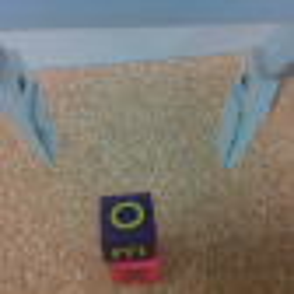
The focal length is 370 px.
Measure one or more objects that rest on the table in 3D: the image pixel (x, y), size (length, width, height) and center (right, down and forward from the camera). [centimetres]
red letter block: [141, 271], [3.7, 1.1, 3.7], [-0.7, 9.1, 26.6] cm

